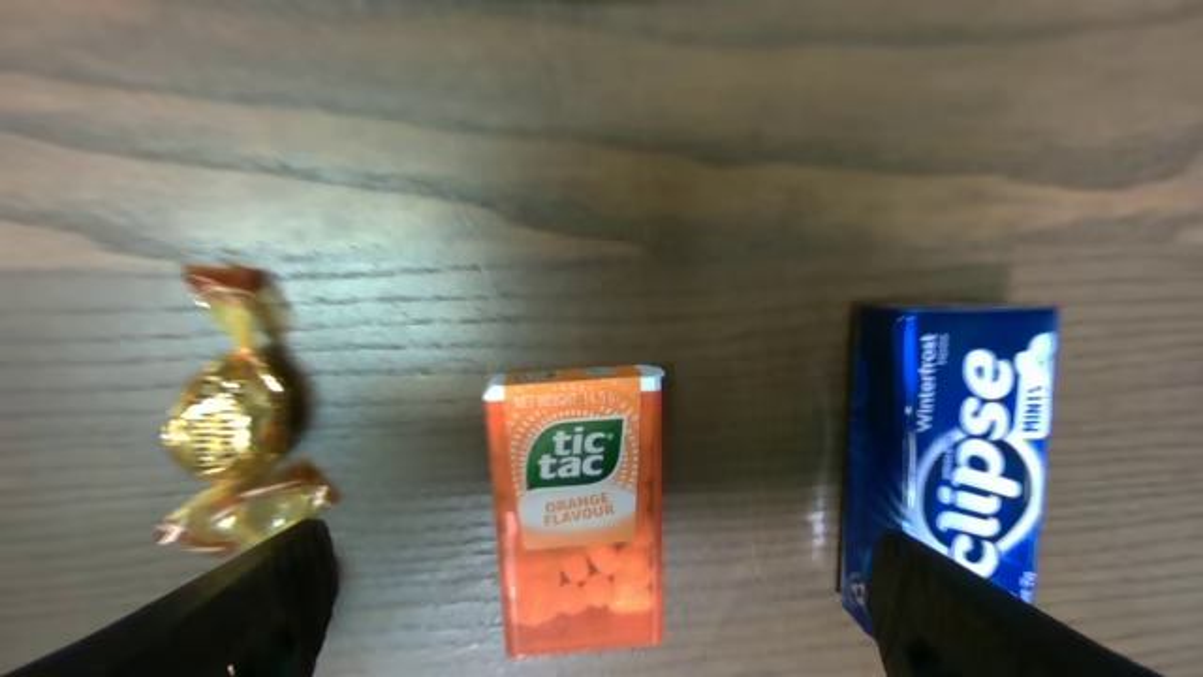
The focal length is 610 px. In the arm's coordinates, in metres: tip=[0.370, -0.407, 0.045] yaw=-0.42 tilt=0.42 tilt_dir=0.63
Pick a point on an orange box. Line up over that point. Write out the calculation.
Orange box: at (578, 506)
Where the gripper would land: (564, 492)
Gap right in the picture ≈ 0.003 m
Gap up in the picture ≈ -0.003 m
Picture right, in the arm's axes = (cos(yaw), sin(yaw)) = (cos(-0.42), sin(-0.42)) = (0.913, -0.408)
Picture up, in the arm's axes = (-sin(yaw), cos(yaw)) = (0.408, 0.913)
Move = gap right * picture right + gap up * picture up = 0.003 * (0.913, -0.408) + (-0.003) * (0.408, 0.913) = (0.002, -0.004) m
Goal = tip + move = (0.370, -0.407) + (0.002, -0.004) = (0.372, -0.411) m
Length of the move = sqrt(0.002^2 + (-0.004)^2) = 0.004 m
Already lined up (within 0.02 m)? 0.004 < 0.02, so yes
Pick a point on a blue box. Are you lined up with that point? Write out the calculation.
Blue box: at (959, 469)
Where the gripper would land: (564, 492)
Gap right in the picture ≈ 0.083 m
Gap up in the picture ≈ 0.005 m
Picture right, in the arm's axes = (cos(yaw), sin(yaw)) = (cos(-0.42), sin(-0.42)) = (0.913, -0.408)
Picture up, in the arm's axes = (-sin(yaw), cos(yaw)) = (0.408, 0.913)
Move = gap right * picture right + gap up * picture up = 0.083 * (0.913, -0.408) + 0.005 * (0.408, 0.913) = (0.078, -0.029) m
Goal = tip + move = (0.370, -0.407) + (0.078, -0.029) = (0.448, -0.436) m
Length of the move = sqrt(0.078^2 + (-0.029)^2) = 0.083 m
Lined up (within 0.02 m)? 0.083 >= 0.02, so no
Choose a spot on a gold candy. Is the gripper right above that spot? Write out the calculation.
Gold candy: at (237, 409)
Where the gripper would land: (564, 492)
Gap right in the picture ≈ -0.067 m
Gap up in the picture ≈ 0.018 m
Picture right, in the arm's axes = (cos(yaw), sin(yaw)) = (cos(-0.42), sin(-0.42)) = (0.913, -0.408)
Picture up, in the arm's axes = (-sin(yaw), cos(yaw)) = (0.408, 0.913)
Move = gap right * picture right + gap up * picture up = -0.067 * (0.913, -0.408) + 0.018 * (0.408, 0.913) = (-0.054, 0.044) m
Goal = tip + move = (0.370, -0.407) + (-0.054, 0.044) = (0.316, -0.363) m
Length of the move = sqrt((-0.054)^2 + 0.044^2) = 0.070 m
Lined up (within 0.02 m)? 0.070 >= 0.02, so no
